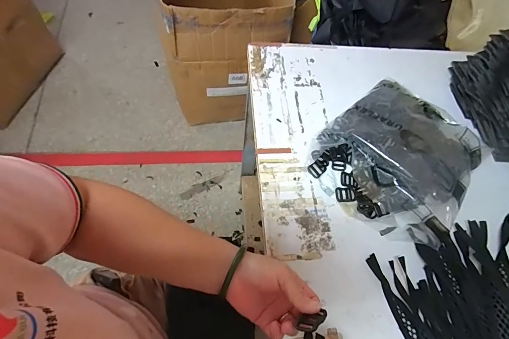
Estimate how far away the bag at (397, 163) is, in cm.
55.3
